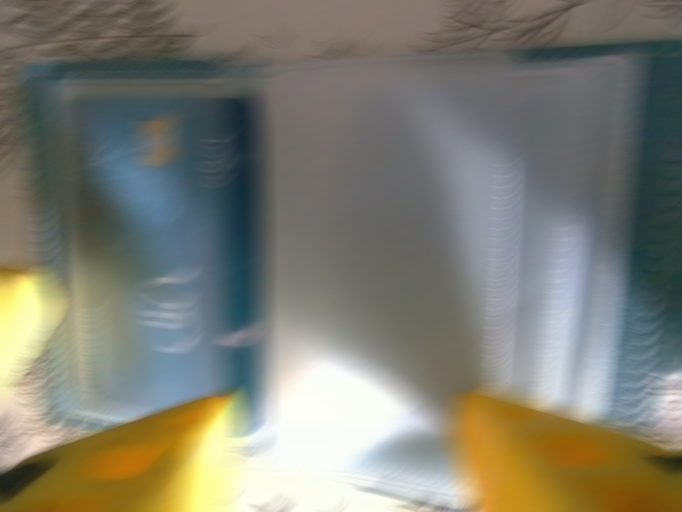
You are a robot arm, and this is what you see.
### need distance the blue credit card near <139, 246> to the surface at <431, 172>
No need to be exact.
approx. 76 mm

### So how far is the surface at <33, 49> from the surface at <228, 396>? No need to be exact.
approx. 123 mm

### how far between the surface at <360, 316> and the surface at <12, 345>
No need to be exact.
approx. 86 mm

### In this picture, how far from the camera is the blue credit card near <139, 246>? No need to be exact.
approx. 108 mm

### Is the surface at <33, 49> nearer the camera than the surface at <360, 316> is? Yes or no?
no

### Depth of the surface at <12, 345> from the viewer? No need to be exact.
approx. 101 mm

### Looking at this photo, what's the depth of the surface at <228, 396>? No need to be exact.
approx. 88 mm

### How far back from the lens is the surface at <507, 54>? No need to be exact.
approx. 85 mm

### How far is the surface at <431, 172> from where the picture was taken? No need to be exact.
approx. 87 mm

